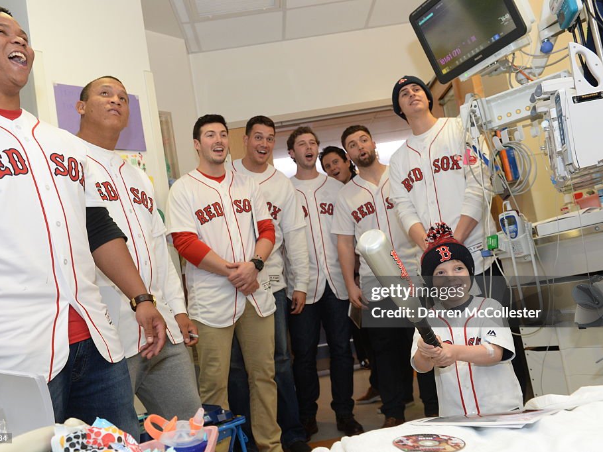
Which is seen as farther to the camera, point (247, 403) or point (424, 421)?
point (247, 403)

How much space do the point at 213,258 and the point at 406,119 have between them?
4.24 ft

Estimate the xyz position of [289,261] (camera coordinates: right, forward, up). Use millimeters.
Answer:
(-72, 3470, -213)

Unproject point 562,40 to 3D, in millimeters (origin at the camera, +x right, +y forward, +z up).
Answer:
(1646, 3655, 1172)

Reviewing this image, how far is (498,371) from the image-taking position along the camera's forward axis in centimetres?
201

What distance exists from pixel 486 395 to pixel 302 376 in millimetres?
1567

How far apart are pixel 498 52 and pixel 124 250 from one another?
5.64ft

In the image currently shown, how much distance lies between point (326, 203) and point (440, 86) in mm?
1641

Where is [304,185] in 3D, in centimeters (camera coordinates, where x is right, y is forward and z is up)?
(2, 383, 27)

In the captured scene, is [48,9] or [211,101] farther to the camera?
[211,101]

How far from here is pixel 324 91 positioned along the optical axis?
5.12m

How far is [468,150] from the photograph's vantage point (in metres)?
2.60

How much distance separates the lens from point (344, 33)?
5.15 m

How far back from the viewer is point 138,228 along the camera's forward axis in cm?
219

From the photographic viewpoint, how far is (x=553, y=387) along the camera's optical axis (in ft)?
8.33

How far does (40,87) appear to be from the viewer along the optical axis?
110 inches

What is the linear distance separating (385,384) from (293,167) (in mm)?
5367

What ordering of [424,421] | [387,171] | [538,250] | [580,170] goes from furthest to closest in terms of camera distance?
1. [387,171]
2. [538,250]
3. [580,170]
4. [424,421]

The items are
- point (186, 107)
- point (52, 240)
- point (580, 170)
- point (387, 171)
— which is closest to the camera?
point (52, 240)

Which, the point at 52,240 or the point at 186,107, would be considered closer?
the point at 52,240

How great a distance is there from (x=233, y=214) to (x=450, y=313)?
136 centimetres

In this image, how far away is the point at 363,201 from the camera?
3538 millimetres

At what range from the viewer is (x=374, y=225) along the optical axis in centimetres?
352
